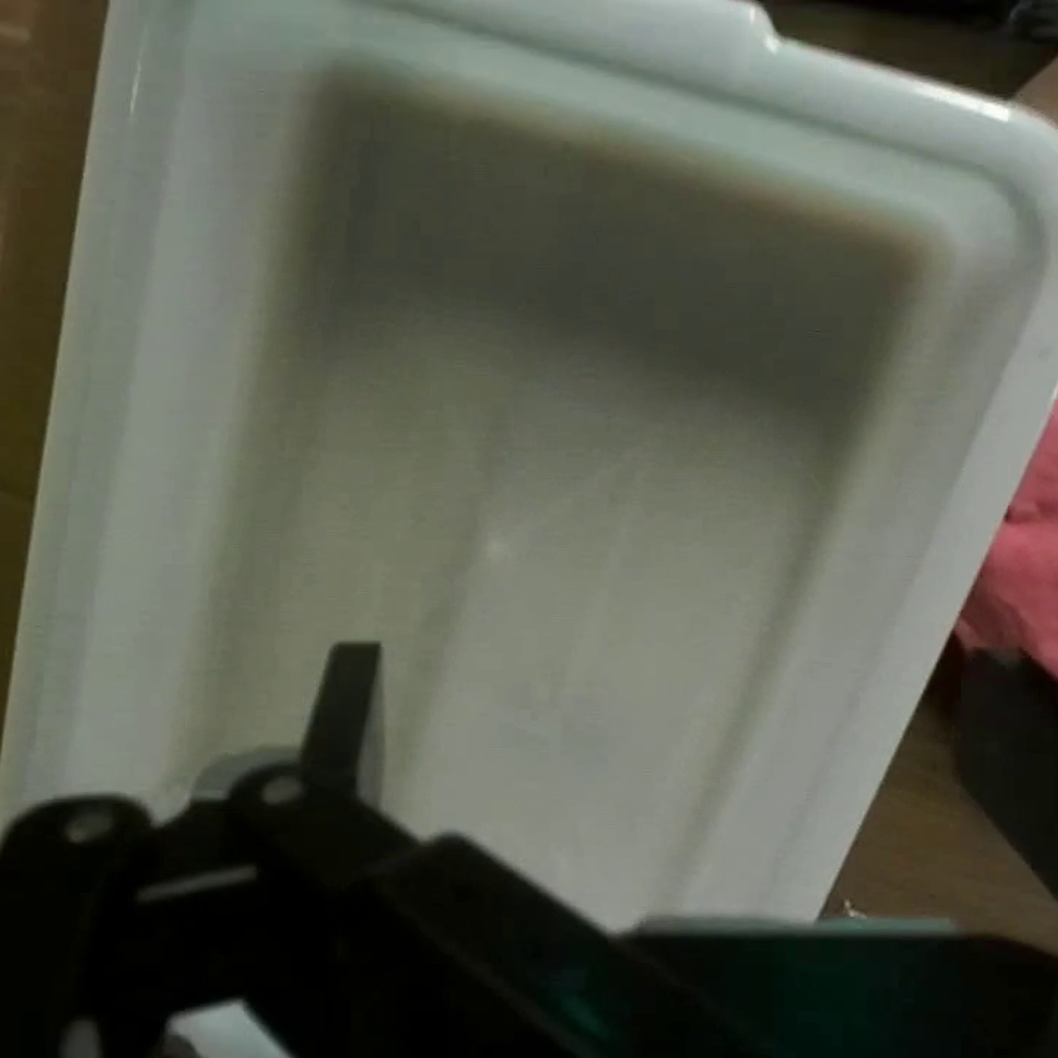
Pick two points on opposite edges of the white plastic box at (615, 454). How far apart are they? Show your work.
Physical span ≈ 27.4 cm
Opposite edges: (58, 369), (1001, 513)
Span in the image = √((1001 - 58)² + (513 - 369)²) = 954 px
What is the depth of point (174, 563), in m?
0.417
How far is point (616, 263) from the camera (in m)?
0.374
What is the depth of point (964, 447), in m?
0.273
